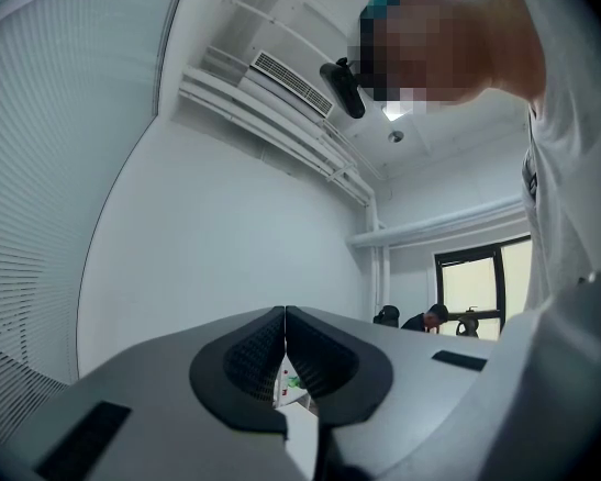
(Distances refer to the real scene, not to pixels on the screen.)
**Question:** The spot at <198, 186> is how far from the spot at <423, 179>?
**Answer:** approximately 2.91 meters

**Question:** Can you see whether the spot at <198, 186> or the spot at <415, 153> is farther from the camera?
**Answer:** the spot at <415, 153>

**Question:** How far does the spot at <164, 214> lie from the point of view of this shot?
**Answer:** approximately 1.02 meters

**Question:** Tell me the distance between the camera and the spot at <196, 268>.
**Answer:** approximately 1.13 meters

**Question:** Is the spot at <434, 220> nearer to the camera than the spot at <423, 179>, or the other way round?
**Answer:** the spot at <434, 220>

